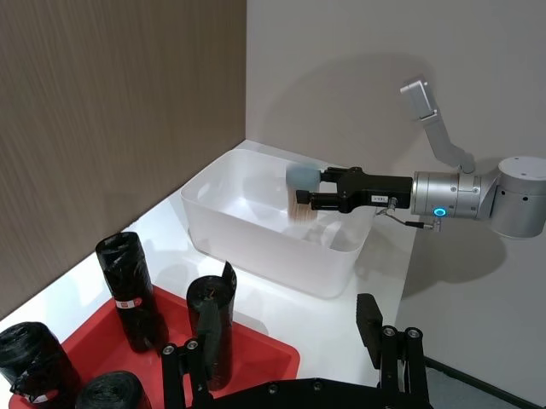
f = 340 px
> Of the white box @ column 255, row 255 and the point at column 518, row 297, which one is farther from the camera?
the point at column 518, row 297
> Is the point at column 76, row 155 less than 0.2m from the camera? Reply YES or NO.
NO
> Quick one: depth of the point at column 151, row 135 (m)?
approx. 0.620m
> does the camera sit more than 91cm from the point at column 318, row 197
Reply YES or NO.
NO
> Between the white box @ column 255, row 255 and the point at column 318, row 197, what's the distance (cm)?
approx. 14.6cm
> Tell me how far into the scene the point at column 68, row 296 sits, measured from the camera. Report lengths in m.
approx. 0.508m
